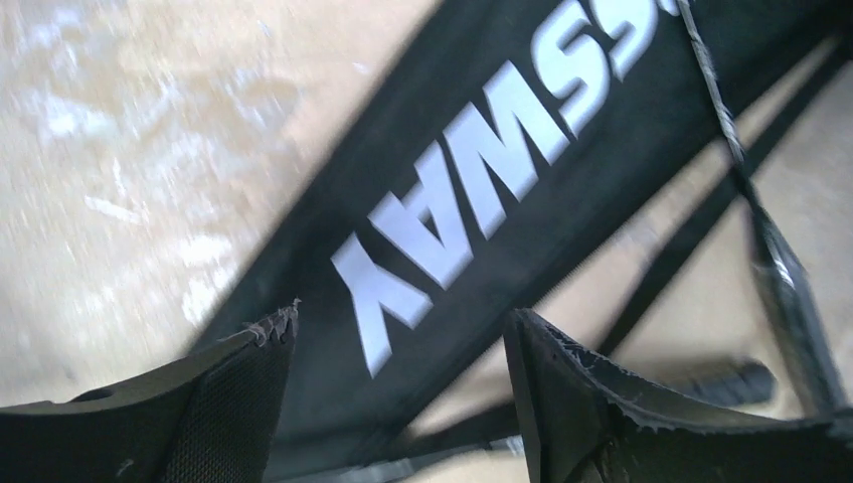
the black strap @ (670, 259) ahead of fingertips along the gripper's pointing direction (mm) = 91
fingertip-to-black strap @ (670, 259) lateral offset (mm; count right as positive) = +154
